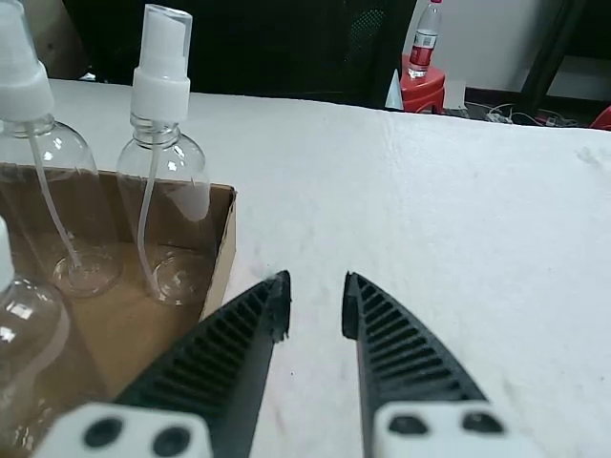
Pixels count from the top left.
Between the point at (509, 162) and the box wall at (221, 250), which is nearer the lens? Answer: The box wall at (221, 250).
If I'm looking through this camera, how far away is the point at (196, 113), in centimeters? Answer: ~51.4 cm.
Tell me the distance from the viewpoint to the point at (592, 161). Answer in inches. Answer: ~20.9 in.
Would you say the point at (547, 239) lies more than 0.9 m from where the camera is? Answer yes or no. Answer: No.
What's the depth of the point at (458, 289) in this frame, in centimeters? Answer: ~34.0 cm.
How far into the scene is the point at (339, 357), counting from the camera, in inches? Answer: ~11.5 in.
